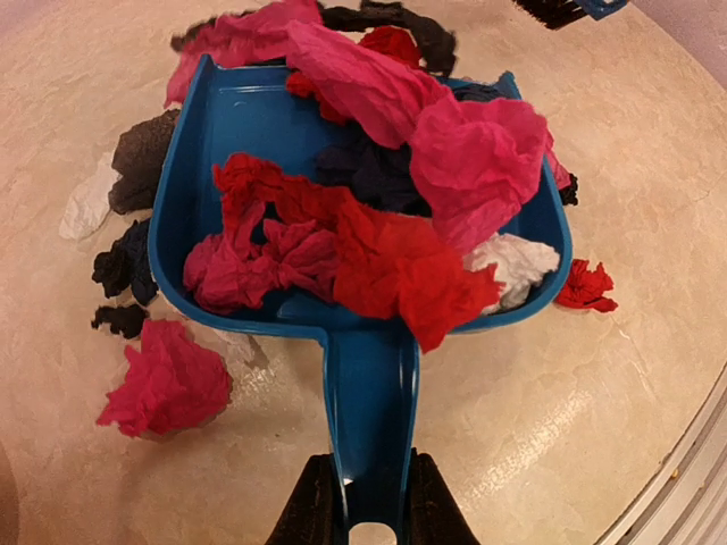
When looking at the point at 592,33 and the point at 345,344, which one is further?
the point at 592,33

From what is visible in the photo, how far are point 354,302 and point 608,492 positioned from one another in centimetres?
20.1

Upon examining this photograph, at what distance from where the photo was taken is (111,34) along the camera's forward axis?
28.2 cm

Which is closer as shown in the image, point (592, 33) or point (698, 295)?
point (698, 295)

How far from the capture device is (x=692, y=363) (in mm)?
199

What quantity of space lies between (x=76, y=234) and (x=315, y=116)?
0.183 m

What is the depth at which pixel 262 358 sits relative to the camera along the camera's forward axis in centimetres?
19.0

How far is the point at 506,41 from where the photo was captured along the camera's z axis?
0.296 m

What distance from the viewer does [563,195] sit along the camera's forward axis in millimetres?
225

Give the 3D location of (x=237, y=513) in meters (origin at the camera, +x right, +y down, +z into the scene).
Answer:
(-0.060, 0.114, 0.161)

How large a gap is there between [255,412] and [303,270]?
0.118m

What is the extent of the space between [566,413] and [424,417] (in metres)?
0.079

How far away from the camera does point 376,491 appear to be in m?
0.079

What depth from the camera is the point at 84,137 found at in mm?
235

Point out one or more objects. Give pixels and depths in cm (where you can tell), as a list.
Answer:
- dustpan [244,119]: 13.3 cm
- scraps [341,227]

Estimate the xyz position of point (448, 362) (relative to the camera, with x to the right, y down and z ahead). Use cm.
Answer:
(4.2, 4.5, 19.4)

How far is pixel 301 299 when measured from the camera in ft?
0.307

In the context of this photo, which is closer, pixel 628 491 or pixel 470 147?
pixel 470 147
